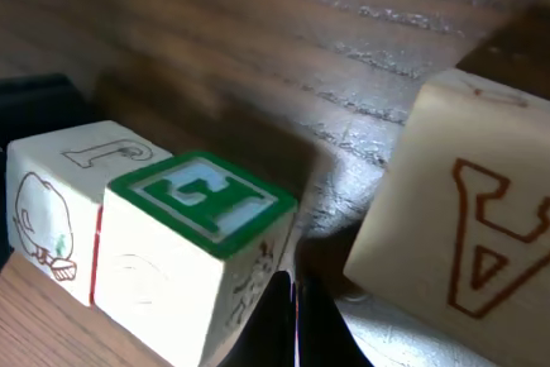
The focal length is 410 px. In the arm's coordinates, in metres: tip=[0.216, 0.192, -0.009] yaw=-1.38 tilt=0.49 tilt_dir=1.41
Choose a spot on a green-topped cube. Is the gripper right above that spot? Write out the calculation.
Green-topped cube: pixel (192, 251)
Where the gripper would land: (300, 292)
Error right in the picture ≈ -0.006 m
Error up in the picture ≈ 0.023 m
Picture right, in the arm's axes = (cos(yaw), sin(yaw)) = (cos(-1.38), sin(-1.38)) = (0.190, -0.982)
Picture up, in the arm's axes = (-sin(yaw), cos(yaw)) = (0.982, 0.190)
Move = error right * picture right + error up * picture up = -0.006 * (0.190, -0.982) + 0.023 * (0.982, 0.190) = (0.021, 0.010) m
Target = tip + move = (0.216, 0.192) + (0.021, 0.010) = (0.237, 0.202) m
Distance to move = sqrt(0.021^2 + 0.010^2) = 0.023 m
Lined up (within 0.02 m)? 0.023 >= 0.02, so no
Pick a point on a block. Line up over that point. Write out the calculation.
Block: pixel (496, 244)
Where the gripper would land: (300, 292)
Error right in the picture ≈ 0.040 m
Error up in the picture ≈ 0.036 m
Picture right, in the arm's axes = (cos(yaw), sin(yaw)) = (cos(-1.38), sin(-1.38)) = (0.190, -0.982)
Picture up, in the arm's axes = (-sin(yaw), cos(yaw)) = (0.982, 0.190)
Move = error right * picture right + error up * picture up = 0.040 * (0.190, -0.982) + 0.036 * (0.982, 0.190) = (0.043, -0.032) m
Target = tip + move = (0.216, 0.192) + (0.043, -0.032) = (0.259, 0.160) m
Distance to move = sqrt(0.043^2 + (-0.032)^2) = 0.054 m
Lined up before moving (within 0.02 m)? 0.054 >= 0.02, so no
